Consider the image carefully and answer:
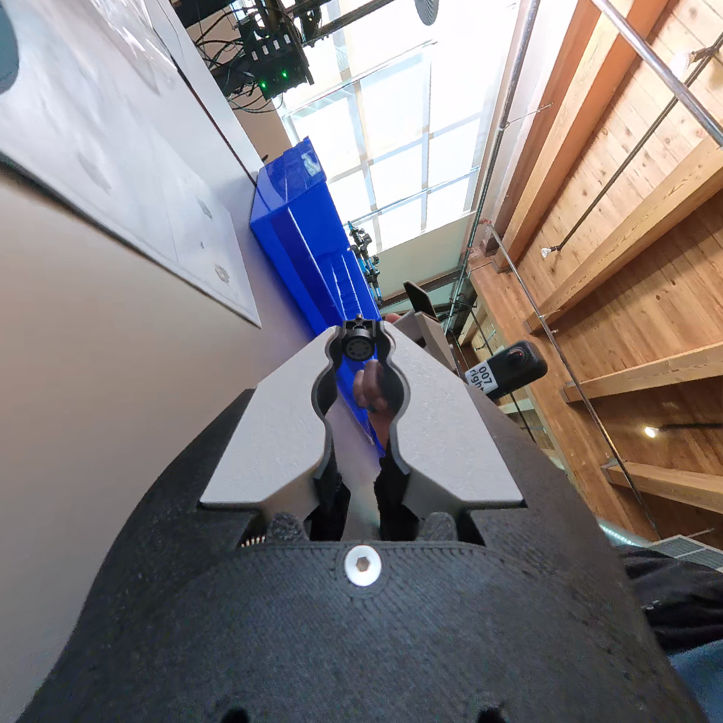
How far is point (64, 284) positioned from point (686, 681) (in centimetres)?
45.3

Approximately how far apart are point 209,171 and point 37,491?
309 millimetres

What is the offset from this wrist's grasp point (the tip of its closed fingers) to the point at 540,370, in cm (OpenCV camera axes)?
(18.2, 2.6, 15.6)

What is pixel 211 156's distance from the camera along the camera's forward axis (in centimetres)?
31.0

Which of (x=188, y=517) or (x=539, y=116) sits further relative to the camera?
(x=539, y=116)

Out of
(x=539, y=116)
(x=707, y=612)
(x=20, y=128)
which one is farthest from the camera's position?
(x=539, y=116)

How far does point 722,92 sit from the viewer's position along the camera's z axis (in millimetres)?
1950

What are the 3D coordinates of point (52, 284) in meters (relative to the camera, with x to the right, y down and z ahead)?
(-0.103, -0.026, 0.101)

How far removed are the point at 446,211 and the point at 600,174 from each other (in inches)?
71.01

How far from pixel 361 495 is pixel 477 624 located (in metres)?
0.360

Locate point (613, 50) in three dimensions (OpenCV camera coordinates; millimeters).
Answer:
(1841, -2277, 2219)

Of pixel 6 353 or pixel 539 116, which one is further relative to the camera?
pixel 539 116

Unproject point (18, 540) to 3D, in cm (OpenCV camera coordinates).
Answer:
(-8.0, 4.2, 7.1)

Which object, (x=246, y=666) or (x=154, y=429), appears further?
(x=154, y=429)

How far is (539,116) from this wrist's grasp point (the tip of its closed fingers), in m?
4.289

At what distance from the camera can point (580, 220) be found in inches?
134.16

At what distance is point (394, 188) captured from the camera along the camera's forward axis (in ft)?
12.091

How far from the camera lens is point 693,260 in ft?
8.146

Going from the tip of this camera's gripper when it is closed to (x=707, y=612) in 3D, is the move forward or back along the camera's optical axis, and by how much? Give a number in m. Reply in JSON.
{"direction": "forward", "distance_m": 0.110}

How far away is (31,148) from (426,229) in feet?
16.316

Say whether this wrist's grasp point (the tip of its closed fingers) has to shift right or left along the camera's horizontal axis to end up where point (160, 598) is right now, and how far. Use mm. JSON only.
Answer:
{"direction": "left", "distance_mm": 33}

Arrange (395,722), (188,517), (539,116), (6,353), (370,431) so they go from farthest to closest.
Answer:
(539,116), (370,431), (6,353), (188,517), (395,722)

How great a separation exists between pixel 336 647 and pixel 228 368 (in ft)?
0.557

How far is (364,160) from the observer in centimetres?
318.6

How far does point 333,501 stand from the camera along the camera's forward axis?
265 mm

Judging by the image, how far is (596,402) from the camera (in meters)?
4.422

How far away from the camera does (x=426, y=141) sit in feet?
10.589
